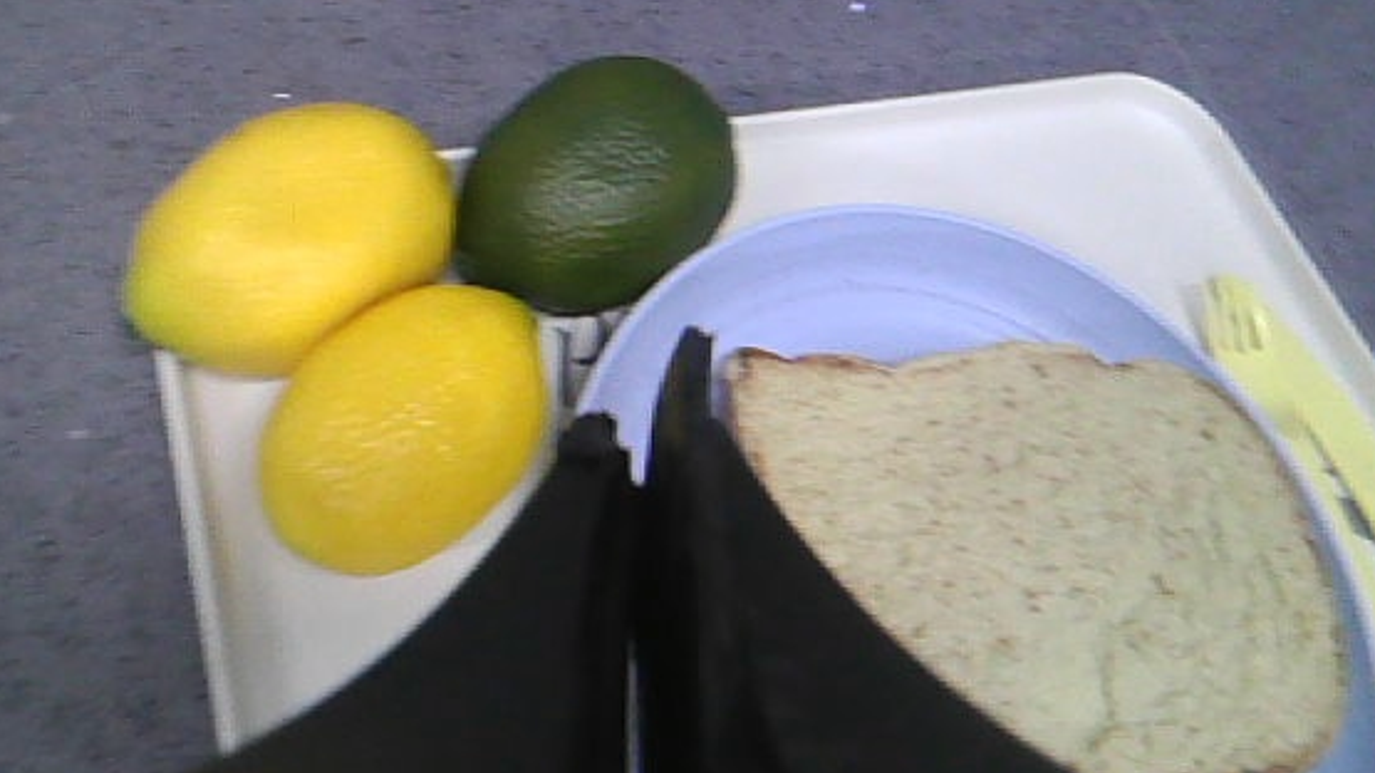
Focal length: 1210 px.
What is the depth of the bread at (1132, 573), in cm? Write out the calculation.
Actual size ≈ 14.6 cm
Endpoints: (847, 357), (1336, 729)
Size in the image = sqrt((1336 - 847)^2 + (729 - 357)^2) = 614 px
Distance from the camera = focal length * actual size / size in the image = 1210 * 14.6 / 614 = 28.8 cm
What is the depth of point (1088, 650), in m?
0.295
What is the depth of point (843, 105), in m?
0.431
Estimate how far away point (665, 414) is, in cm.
12.8
